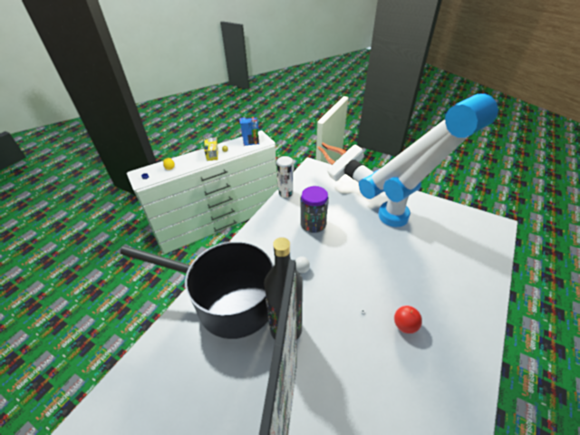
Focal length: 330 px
Q: which is deeper the pot seen at column 223, row 285 or the spot at pixel column 246, row 313
A. the spot at pixel column 246, row 313
B. the pot seen at column 223, row 285
A: B
Q: At what distance from the camera does the jar seen at column 314, row 208 appear?
A. 35.7 in
B. 22.1 in
C. 57.7 in
A: A
Q: Quick one: depth of the can seen at column 285, row 177?
A. 23.1 in
B. 40.7 in
A: B
Q: the camera and the spot at pixel column 55, row 226 less than 60 in apart?
A. Yes
B. No
A: B
Q: I want to know how far the spot at pixel column 341, row 173 is from the camera.
A. 29.2 in
B. 20.0 in
C. 13.7 in
D. 42.6 in
A: D
Q: Q: distance between the can seen at column 285, row 177 and the jar seen at column 314, row 208?
A. 7.2 in
B. 18.9 in
C. 30.6 in
D. 11.7 in
A: A
Q: How far do you reckon the spot at pixel column 55, row 226 is from the spot at pixel column 229, row 301?
A. 82.5 in
B. 165.4 in
A: A
